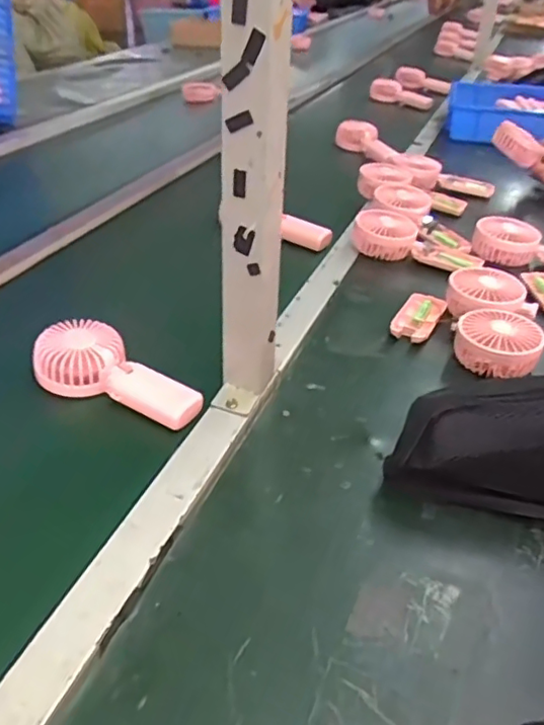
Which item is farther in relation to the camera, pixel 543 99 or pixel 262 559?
pixel 543 99

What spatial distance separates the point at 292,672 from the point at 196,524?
0.13 meters

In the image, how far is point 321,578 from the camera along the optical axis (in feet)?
1.44

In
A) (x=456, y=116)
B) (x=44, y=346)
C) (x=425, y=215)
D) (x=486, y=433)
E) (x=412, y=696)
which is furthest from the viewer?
(x=456, y=116)

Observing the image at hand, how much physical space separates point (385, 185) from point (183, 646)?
2.465 feet

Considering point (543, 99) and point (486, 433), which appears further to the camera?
point (543, 99)

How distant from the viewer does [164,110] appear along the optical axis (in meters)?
1.67

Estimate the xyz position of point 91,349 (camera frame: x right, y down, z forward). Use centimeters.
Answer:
(-17.7, -1.2, 59.0)

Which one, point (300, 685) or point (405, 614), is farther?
point (405, 614)

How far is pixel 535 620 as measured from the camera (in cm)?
41.9

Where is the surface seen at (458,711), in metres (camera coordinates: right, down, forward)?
(0.113, 0.212, 0.367)

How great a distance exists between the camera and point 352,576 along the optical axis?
0.44 m

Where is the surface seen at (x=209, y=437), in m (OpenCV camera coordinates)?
(-0.057, 0.069, 0.548)

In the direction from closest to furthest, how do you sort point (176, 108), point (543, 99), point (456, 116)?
point (456, 116), point (543, 99), point (176, 108)

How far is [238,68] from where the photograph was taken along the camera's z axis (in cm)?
42.6

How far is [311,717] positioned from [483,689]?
0.11m

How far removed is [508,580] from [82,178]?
1180 mm

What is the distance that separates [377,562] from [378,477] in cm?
8.8

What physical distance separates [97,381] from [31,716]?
0.30 meters

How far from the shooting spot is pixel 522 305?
0.70m

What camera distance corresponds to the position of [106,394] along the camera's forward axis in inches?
22.92

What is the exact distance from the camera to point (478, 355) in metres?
0.63

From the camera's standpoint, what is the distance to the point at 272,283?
20.48 inches
